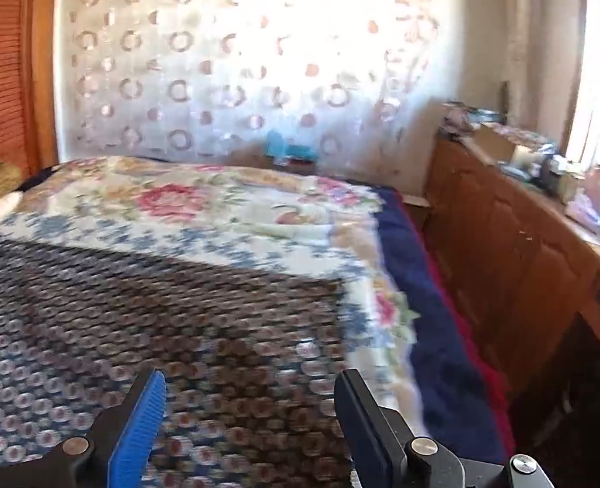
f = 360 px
<question>Which one's nearer, the surface at (209,445) or the surface at (393,135)?</question>
<answer>surface at (209,445)</answer>
<question>What distance is the surface at (534,347) from the camera at in meters?</question>
<answer>1.06</answer>
<question>depth of the surface at (396,428)
Answer in meters.</question>
<answer>0.08</answer>
